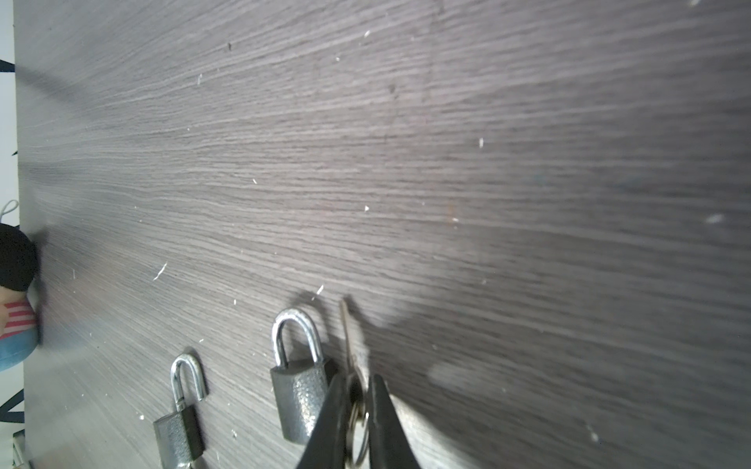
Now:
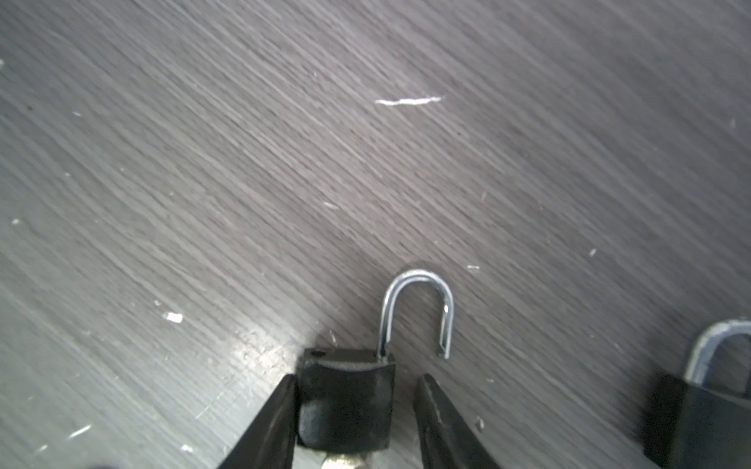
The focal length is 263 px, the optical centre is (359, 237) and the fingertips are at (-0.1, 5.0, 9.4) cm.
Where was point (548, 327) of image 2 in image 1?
[236, 359]
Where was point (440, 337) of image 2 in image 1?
[196, 388]
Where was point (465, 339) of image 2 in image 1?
[212, 383]
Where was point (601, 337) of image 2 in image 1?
[257, 352]
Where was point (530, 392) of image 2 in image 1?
[244, 405]
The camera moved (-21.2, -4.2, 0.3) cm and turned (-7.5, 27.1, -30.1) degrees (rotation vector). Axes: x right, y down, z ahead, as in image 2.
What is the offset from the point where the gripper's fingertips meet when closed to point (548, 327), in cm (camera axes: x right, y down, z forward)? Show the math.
Same point in image 1: (236, 359)
Lens distortion: small
Without the rotation = (236, 359) rotated by (7.5, -27.1, 30.1) degrees = (-33, 217)
Parallax in x = -33 - 548 = -581 px
Pixels from centre = -33 - 359 = -392 px
Depth = (focal length * move right - pixels from centre * move ahead) / parallax = (263 * (-21.2) - (-392) * 0.3) / (-581) = (-5575.6 - (-117.6)) / (-581) = -5458 / (-581) = 9.4 cm
Right of the camera: about 6.8 cm
Down from the camera: about 3.0 cm
Offset = (right, down, depth) - fingertips = (6.8, 3.0, 9.4) - (-0.1, 5.0, 9.4) = (6.9, -2.0, 0.0) cm
Would the fingertips close on that exact spot? no
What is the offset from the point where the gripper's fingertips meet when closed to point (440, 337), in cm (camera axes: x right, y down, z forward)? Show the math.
Same point in image 1: (196, 388)
Lens distortion: small
Without the rotation = (196, 388) rotated by (7.5, -27.1, 30.1) degrees = (-155, 226)
Parallax in x = -155 - 440 = -595 px
Pixels from centre = -155 - 359 = -514 px
Depth = (focal length * move right - pixels from centre * move ahead) / parallax = (263 * (-21.2) - (-514) * 0.3) / (-595) = (-5575.6 - (-154.2)) / (-595) = -5421.4 / (-595) = 9.1 cm
Right of the camera: about 2.8 cm
Down from the camera: about 3.3 cm
Offset = (right, down, depth) - fingertips = (2.8, 3.3, 9.1) - (-0.1, 5.0, 9.4) = (2.9, -1.7, -0.3) cm
Would the fingertips close on that exact spot? maybe
